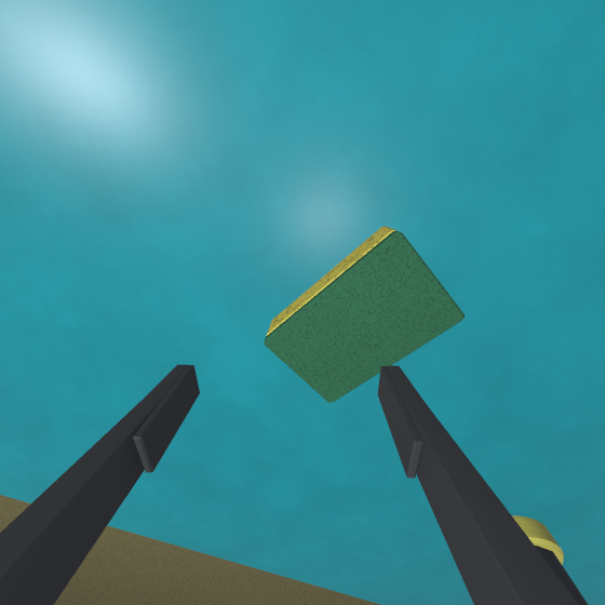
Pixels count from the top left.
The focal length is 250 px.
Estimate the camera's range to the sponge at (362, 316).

14.0 cm

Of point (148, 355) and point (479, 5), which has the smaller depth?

point (479, 5)

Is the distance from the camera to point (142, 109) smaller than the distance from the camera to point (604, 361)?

yes

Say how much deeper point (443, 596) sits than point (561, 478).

9.9 cm

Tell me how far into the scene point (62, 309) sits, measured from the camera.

18.6 cm

